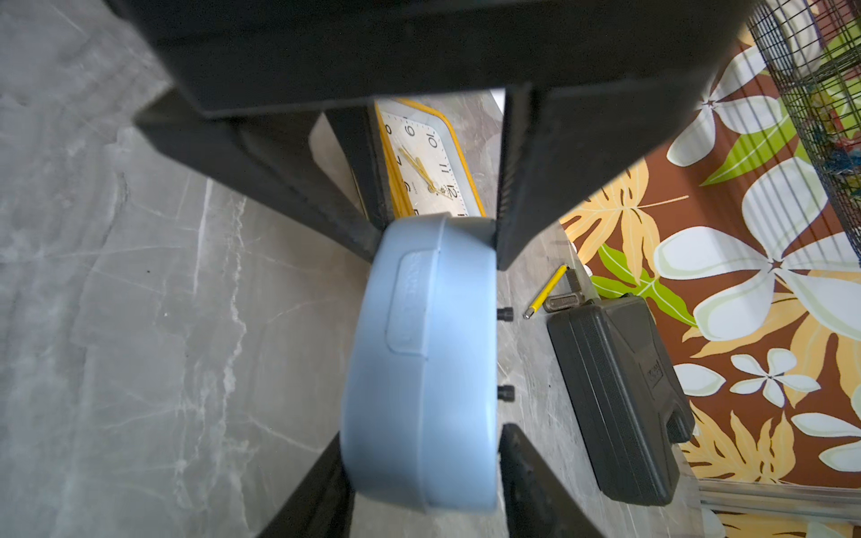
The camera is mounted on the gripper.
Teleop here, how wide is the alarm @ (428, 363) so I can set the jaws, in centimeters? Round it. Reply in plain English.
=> It measures about 4 cm.
